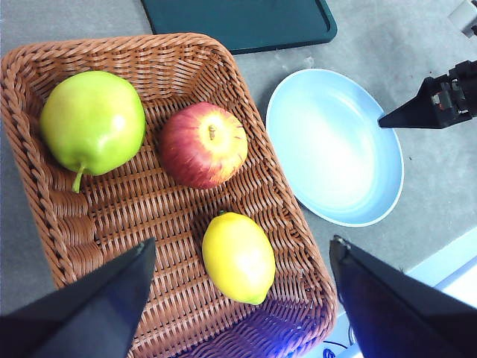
Find the true width of the apple @ column 203, row 145. Answer in mm. No need to be exact.
~74 mm
Given the lemon @ column 237, row 257 and the basket @ column 160, row 194, return the one closer to the camera.
The lemon
What's the camera's distance to the apple @ column 203, row 145 (mm)? No need to be exact.
~266 mm
